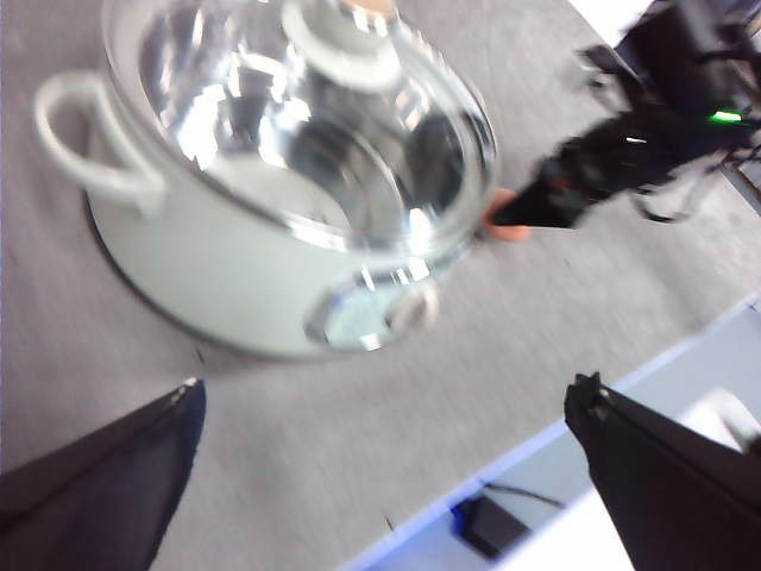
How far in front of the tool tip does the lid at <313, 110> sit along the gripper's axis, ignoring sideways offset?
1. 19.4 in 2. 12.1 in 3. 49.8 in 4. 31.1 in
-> 2
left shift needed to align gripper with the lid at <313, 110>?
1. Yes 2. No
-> 1
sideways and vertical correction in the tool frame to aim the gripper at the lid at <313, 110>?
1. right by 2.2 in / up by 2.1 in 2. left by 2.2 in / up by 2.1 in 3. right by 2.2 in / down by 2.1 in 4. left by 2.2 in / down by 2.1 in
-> 2
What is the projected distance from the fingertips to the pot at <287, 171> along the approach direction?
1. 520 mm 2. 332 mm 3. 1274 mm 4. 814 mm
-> 2
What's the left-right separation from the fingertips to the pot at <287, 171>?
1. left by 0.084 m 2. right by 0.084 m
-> 1
